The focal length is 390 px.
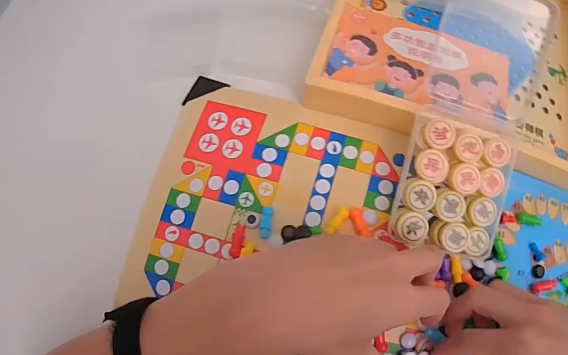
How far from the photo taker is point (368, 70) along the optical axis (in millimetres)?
357

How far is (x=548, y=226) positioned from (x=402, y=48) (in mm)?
223

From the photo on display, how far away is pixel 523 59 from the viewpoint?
36.8 cm

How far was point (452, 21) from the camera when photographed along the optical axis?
381mm

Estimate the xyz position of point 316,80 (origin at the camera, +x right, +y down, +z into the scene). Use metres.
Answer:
(0.025, -0.081, 0.319)

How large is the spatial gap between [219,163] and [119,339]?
176mm

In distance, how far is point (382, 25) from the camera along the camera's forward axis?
376mm

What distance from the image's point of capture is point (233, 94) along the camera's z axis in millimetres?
356

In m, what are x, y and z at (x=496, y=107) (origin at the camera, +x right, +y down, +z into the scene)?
(0.205, -0.075, 0.339)

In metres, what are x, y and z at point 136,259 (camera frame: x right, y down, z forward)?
(-0.126, 0.064, 0.308)

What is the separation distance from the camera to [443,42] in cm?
36.8

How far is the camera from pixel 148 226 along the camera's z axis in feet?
1.038

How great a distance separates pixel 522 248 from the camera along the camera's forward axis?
29.6 centimetres

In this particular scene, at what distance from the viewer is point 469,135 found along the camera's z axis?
11.10 inches
